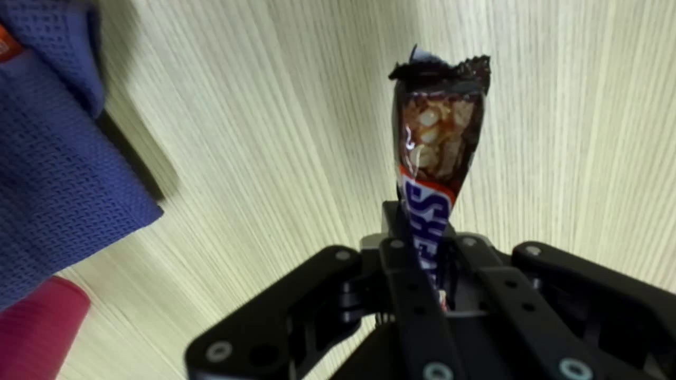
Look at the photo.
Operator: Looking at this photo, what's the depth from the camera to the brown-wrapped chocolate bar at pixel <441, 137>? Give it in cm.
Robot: It's 12.5 centimeters away.
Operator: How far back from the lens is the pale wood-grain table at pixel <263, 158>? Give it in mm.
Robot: Roughly 243 millimeters.
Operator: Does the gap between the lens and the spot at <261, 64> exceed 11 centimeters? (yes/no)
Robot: Yes
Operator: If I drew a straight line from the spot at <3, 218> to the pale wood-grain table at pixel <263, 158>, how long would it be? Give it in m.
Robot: Roughly 0.134 meters.
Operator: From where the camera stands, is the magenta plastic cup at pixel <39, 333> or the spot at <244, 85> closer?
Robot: It's the spot at <244, 85>.
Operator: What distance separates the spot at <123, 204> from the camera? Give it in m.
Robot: Around 0.233 meters.
